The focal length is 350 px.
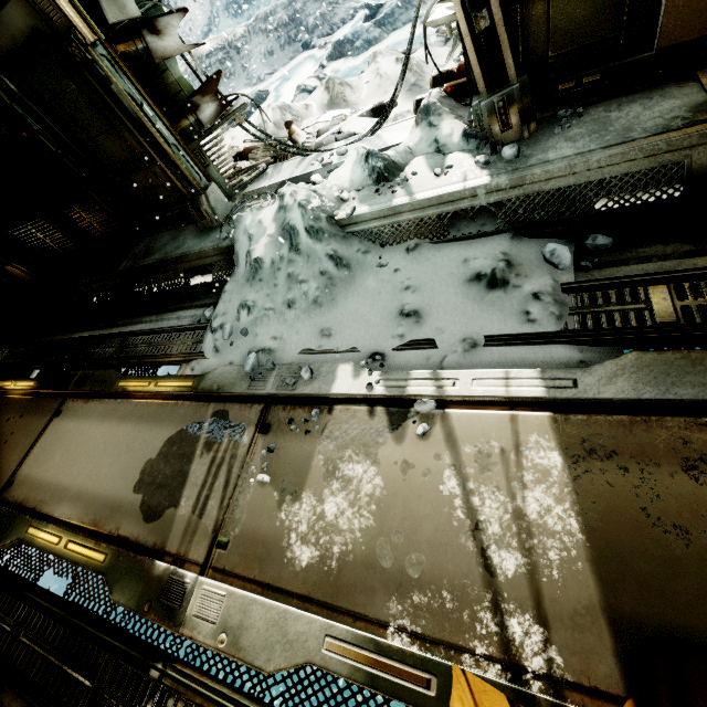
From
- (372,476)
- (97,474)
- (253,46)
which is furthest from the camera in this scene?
(253,46)

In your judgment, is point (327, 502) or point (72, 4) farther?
point (72, 4)

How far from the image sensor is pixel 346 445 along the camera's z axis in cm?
277

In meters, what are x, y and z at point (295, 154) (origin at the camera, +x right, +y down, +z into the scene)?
(-0.83, -2.87, 5.09)

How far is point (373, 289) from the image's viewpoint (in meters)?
3.51

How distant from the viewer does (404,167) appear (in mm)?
3832

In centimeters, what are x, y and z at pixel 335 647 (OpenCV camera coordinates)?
(-10, 169, 203)

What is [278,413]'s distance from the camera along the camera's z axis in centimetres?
323

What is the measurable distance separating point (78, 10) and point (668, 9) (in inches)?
210

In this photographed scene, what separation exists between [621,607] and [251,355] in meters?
3.27

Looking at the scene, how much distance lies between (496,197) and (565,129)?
82 cm

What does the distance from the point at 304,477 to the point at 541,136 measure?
362 centimetres

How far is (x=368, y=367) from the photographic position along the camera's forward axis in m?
3.09

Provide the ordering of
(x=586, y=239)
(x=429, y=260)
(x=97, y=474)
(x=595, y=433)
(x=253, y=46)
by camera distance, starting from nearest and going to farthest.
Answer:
(x=595, y=433), (x=586, y=239), (x=429, y=260), (x=97, y=474), (x=253, y=46)

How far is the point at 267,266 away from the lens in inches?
158

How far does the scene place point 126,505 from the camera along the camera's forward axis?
336 centimetres

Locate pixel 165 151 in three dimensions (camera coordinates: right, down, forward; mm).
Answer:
(-2366, -2533, 4441)

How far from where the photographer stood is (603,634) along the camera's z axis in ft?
5.47

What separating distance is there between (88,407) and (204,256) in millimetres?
2465

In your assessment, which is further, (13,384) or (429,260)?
(13,384)

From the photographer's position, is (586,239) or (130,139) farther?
(130,139)

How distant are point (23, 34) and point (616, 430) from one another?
6642 millimetres

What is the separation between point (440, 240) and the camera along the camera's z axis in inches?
135
